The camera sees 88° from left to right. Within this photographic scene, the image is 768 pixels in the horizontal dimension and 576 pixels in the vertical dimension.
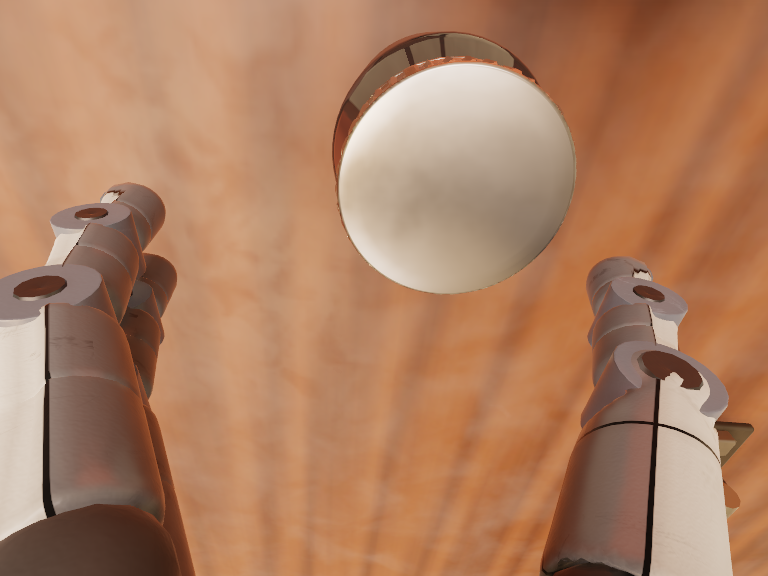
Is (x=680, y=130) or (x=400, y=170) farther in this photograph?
(x=680, y=130)

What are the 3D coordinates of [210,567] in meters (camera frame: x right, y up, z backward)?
(-0.175, -0.282, -0.404)

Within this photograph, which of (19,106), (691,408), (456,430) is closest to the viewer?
(691,408)

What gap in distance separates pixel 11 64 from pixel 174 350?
15.7 cm

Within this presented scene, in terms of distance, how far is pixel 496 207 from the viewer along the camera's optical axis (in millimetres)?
101

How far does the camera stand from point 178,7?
0.506 feet

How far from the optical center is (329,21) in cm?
15.6

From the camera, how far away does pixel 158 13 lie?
0.155 meters

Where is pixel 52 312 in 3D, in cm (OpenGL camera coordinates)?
(-5.1, -0.4, -6.2)

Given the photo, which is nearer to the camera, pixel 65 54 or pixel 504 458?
pixel 65 54

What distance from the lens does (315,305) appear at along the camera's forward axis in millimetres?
228

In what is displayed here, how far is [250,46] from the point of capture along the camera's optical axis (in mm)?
161

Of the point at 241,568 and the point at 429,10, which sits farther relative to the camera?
the point at 241,568

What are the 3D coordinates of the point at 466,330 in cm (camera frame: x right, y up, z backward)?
(4.9, -2.5, -23.6)

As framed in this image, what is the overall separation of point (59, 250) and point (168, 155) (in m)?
0.118

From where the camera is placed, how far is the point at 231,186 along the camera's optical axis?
19.2cm

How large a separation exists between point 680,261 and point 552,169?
16.2cm

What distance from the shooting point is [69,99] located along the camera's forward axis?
0.566 feet

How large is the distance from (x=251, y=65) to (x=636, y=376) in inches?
6.81

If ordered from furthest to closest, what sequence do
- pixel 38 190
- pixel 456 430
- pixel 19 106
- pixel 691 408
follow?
pixel 456 430 > pixel 38 190 > pixel 19 106 > pixel 691 408

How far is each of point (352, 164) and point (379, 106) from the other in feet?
0.047

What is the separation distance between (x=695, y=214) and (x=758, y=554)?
1.268 feet

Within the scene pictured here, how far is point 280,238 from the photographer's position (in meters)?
0.206
